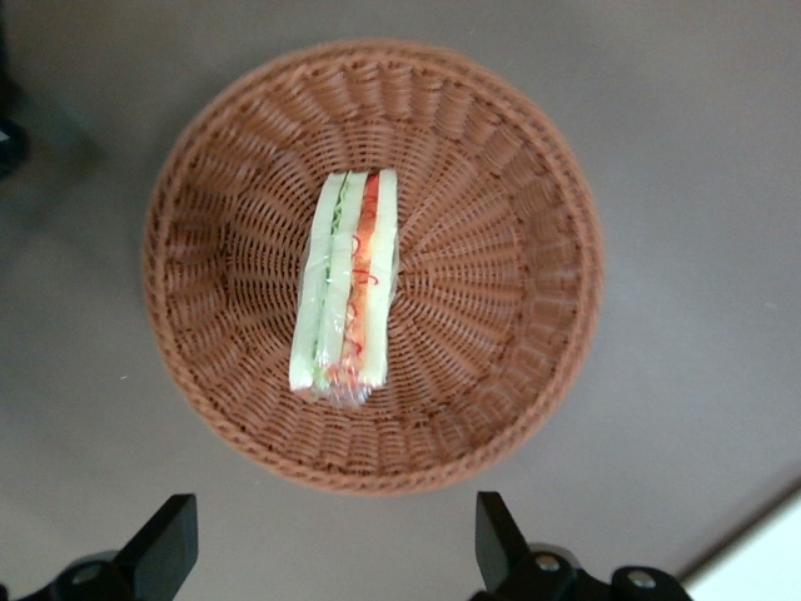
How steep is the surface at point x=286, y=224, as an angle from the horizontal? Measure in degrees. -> 8°.
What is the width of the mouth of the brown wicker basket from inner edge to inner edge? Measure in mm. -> 276mm.
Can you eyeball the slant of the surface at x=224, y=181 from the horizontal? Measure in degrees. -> 54°.
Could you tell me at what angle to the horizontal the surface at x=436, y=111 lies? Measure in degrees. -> 52°.
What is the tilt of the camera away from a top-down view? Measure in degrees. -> 11°.
